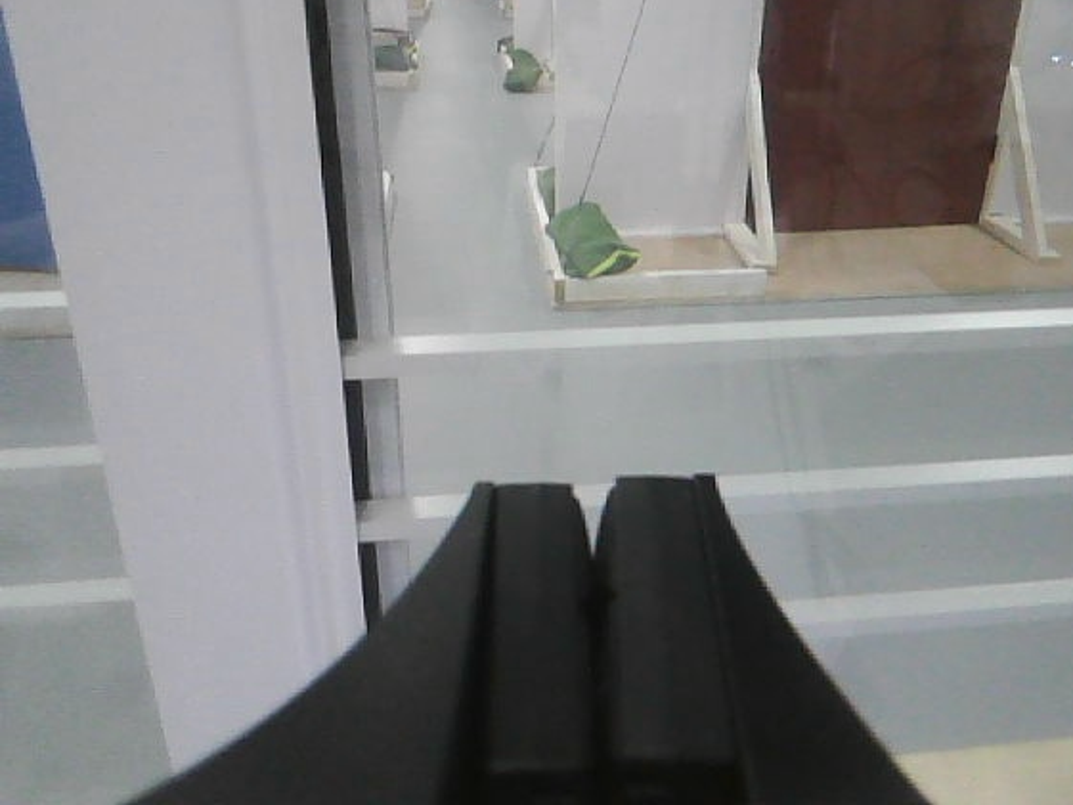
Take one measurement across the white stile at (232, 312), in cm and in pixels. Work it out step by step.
Physical size ≈ 7.9 cm
Edge pixels: (73, 329), (333, 302)
Size in pixels = √((333 - 73)² + (329 - 302)²) = 261 px
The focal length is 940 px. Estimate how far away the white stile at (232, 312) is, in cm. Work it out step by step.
Distance = focal length × physical size / size in pixels = 940 × 7.9 / 261 = 28.5 cm
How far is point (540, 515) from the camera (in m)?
0.106
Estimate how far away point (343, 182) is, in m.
0.309
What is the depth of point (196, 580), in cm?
33.1
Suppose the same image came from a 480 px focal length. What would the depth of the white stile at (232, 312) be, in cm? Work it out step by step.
Distance = focal length × physical size / size in pixels = 480 × 7.9 / 261 = 14.5 cm
